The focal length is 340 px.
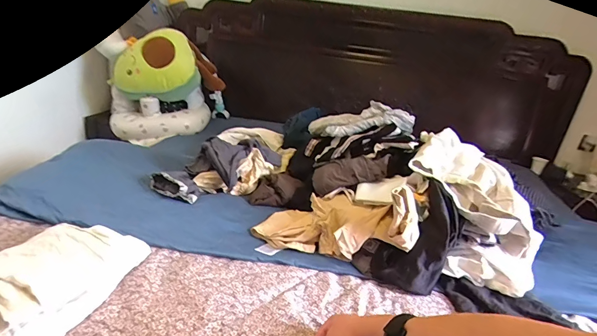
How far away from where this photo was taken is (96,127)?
162.8 cm

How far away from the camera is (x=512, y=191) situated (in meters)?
0.74

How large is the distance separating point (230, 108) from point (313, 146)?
1.14 meters

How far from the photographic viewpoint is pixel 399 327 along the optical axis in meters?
0.46

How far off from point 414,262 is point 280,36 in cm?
136.4

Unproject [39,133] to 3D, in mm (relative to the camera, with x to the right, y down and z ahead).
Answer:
(-1138, -153, 1489)

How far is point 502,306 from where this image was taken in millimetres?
666

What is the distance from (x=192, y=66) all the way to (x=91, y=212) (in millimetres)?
877

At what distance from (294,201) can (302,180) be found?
0.07 metres

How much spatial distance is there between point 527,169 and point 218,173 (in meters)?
1.44

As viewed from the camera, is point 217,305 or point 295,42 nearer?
point 217,305

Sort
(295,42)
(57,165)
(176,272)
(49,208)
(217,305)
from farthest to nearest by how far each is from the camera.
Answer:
(295,42) > (57,165) > (49,208) > (176,272) > (217,305)

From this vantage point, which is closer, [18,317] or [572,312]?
[18,317]

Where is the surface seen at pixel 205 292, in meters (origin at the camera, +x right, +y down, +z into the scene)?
(-0.176, 0.235, 0.641)

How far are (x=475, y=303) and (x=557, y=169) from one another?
4.210 feet

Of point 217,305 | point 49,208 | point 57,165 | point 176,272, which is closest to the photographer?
point 217,305

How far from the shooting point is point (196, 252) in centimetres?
74.3

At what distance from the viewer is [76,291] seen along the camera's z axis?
57.1 cm

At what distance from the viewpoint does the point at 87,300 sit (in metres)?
0.58

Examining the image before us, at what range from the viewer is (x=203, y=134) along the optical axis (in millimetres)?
1632

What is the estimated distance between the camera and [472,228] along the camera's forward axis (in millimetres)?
748

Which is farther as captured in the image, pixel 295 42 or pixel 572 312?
pixel 295 42

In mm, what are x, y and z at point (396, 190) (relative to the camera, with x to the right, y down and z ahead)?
(195, 46, 673)
